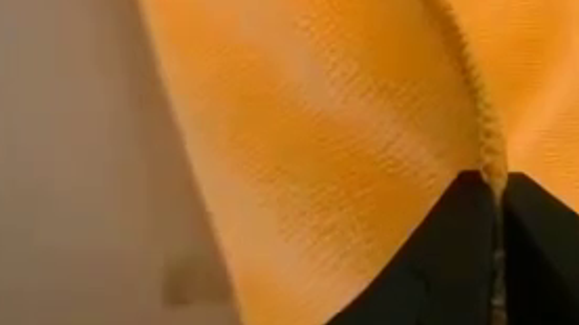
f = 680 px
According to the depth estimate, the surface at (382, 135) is 19.9 cm from the camera.
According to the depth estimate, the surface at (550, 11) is 26.2 cm from the camera.
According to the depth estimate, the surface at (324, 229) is 19.4 cm from the camera.
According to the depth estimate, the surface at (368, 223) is 19.5 cm from the camera.
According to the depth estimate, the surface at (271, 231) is 19.3 cm from the camera.
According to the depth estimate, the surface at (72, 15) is 18.9 cm from the camera.
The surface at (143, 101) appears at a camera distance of 19.4 cm.
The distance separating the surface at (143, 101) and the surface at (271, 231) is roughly 4.9 cm.
